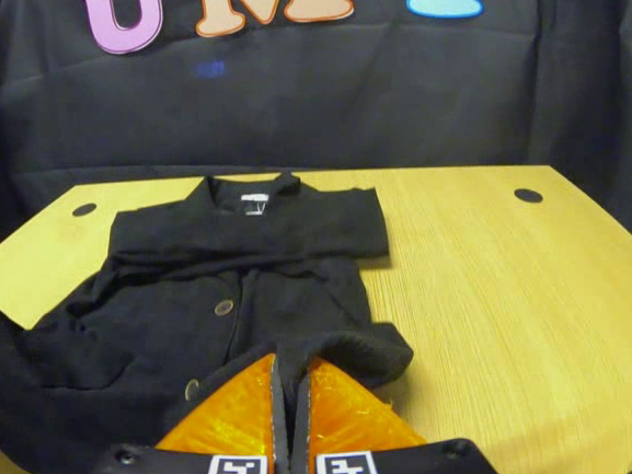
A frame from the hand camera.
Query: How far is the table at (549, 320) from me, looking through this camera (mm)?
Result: ~300 millimetres
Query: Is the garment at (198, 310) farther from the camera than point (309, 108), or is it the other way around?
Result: point (309, 108)
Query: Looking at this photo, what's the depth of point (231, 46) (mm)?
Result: ~674 millimetres
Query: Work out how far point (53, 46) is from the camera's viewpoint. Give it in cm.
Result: ~66.9 centimetres
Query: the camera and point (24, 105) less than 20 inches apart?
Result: no
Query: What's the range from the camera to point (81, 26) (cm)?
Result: ~64.2 centimetres
